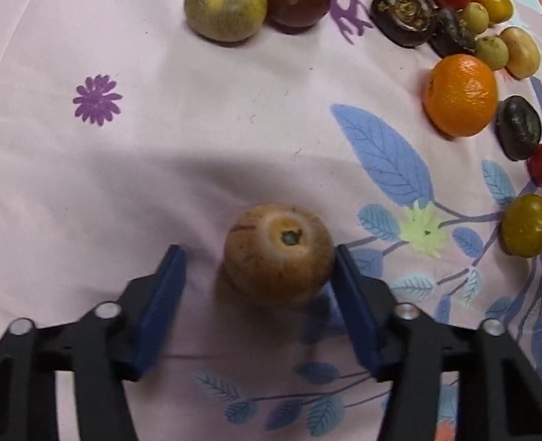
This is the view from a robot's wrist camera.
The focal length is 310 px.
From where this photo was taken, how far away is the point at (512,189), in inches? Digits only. 6.7
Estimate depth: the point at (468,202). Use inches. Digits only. 6.3
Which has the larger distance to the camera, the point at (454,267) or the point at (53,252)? point at (454,267)
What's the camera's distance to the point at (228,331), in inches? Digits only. 5.0
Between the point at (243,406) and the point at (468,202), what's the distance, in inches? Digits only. 6.4
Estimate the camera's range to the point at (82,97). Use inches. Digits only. 4.7
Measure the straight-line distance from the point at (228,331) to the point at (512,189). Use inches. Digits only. 7.9
